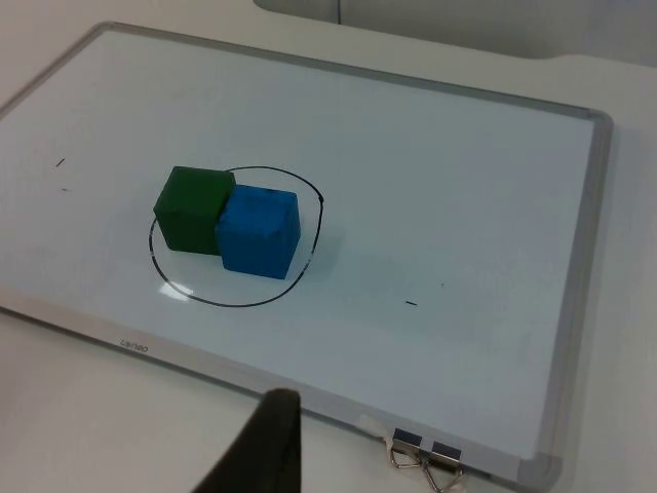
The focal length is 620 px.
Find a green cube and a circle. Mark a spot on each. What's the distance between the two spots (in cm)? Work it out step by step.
Green cube: at (193, 209), depth: about 46.9 cm
Circle: at (237, 302), depth: about 47.4 cm
Gap in the image plane: about 7.7 cm
Depth gap = 47.4 - 46.9 = 0.5 cm
Straight-line distance = sqrt(gap in the image plane^2 + depth gap^2) = sqrt(7.7^2 + 0.5^2) = 7.7 cm
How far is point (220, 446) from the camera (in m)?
0.40
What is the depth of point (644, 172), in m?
0.56
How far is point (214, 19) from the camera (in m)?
0.76
